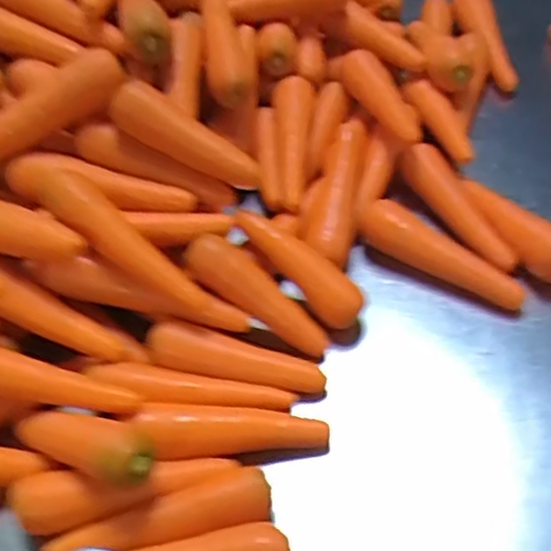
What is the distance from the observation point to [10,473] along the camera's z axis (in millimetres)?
547

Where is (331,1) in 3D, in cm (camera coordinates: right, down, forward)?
(6.7, -31.3, 84.5)

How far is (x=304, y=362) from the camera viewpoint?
23.75 inches

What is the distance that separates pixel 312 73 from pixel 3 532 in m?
0.562

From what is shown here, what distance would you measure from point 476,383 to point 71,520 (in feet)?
1.176

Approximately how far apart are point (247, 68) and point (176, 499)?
0.444m

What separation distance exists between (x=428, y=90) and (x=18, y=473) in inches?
22.58

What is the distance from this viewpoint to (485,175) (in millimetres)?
767

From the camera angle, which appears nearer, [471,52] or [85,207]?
[85,207]

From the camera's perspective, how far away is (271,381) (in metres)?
0.598

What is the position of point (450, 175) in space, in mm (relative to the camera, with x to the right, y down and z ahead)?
(182, -102, 726)

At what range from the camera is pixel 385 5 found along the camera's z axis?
90.3cm

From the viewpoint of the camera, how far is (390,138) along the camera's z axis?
752mm

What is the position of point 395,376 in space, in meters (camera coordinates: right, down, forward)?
(0.117, 0.098, 0.665)

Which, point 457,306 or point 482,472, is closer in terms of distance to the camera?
point 482,472

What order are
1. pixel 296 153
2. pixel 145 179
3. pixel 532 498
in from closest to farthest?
pixel 532 498 < pixel 145 179 < pixel 296 153

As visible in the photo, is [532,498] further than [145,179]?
No

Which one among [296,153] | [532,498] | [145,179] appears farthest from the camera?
[296,153]

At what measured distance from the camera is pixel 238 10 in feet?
2.610

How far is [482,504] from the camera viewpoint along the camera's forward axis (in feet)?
1.781

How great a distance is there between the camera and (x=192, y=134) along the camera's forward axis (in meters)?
0.642

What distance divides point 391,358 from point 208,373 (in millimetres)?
185

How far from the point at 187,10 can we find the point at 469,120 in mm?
347
